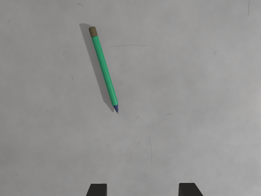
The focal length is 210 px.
> Work out how far the pen at 103,67 is from the camera's viewpoint.
Options: 47.2 centimeters | 26.4 centimeters
26.4 centimeters
> Now determine: pixel 250,163 or pixel 58,36, which is farther from the camera?
Options: pixel 250,163 | pixel 58,36
pixel 250,163
> What's the distance to pixel 146,81 from the camera position?
Options: 17.1 centimeters | 28.0 centimeters
28.0 centimeters
> What is the distance between the camera and pixel 128,156?
Options: 15.8 centimeters | 30.6 centimeters
30.6 centimeters
> Tell me the distance from the viewpoint to pixel 16,99.
Options: 27.8 centimeters | 118.1 centimeters | 243.4 centimeters | 57.3 centimeters
27.8 centimeters
